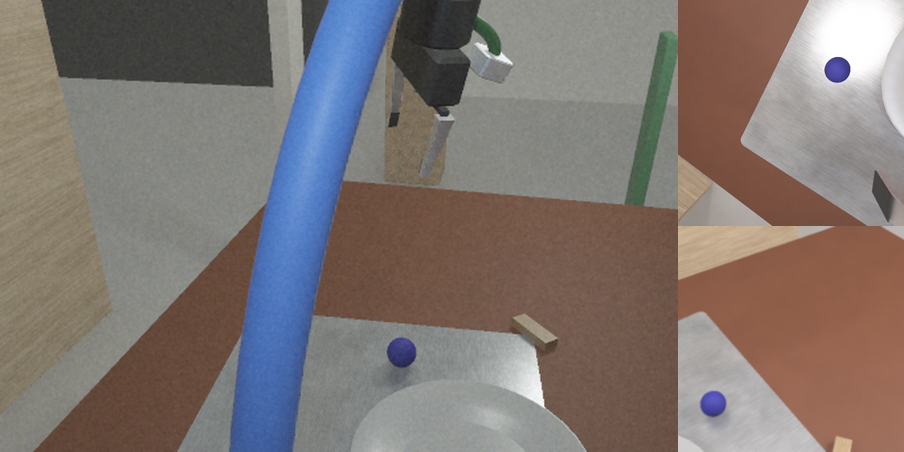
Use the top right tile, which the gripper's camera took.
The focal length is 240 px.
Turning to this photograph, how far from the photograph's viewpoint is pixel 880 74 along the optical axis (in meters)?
0.38

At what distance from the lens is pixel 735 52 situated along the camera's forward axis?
1.422ft

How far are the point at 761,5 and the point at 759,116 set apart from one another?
201mm

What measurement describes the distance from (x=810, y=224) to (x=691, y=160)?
1.031ft

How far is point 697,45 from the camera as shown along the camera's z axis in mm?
450

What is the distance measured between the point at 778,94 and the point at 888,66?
0.629 ft

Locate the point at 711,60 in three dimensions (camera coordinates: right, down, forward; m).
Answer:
(-0.153, -0.100, 0.453)

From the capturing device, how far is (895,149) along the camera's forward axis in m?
0.41

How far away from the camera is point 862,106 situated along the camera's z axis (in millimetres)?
400

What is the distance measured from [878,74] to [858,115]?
0.08 metres

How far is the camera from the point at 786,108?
0.44 metres

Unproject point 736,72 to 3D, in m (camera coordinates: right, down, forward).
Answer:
(-0.103, -0.077, 0.447)

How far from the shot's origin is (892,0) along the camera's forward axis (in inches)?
13.23

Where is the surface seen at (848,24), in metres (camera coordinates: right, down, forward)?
(0.089, -0.137, 0.362)

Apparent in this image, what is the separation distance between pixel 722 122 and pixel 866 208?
0.34 meters

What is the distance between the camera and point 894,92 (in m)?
0.36

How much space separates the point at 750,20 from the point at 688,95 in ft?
0.70

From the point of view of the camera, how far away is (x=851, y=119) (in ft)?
1.36
